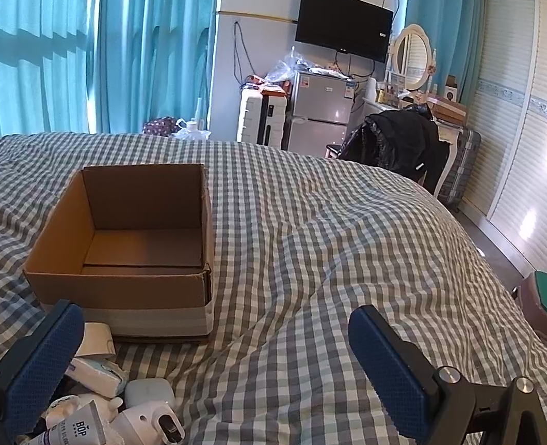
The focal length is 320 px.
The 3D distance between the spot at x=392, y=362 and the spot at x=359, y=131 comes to 147 cm.
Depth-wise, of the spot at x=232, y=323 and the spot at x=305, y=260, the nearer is the spot at x=232, y=323.
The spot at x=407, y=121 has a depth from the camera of 132 cm.
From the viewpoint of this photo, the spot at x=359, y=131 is 142 cm away.
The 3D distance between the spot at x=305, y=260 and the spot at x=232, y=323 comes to 15 cm.
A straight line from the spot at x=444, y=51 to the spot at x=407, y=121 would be 150 cm long.
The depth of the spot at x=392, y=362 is 8 cm.
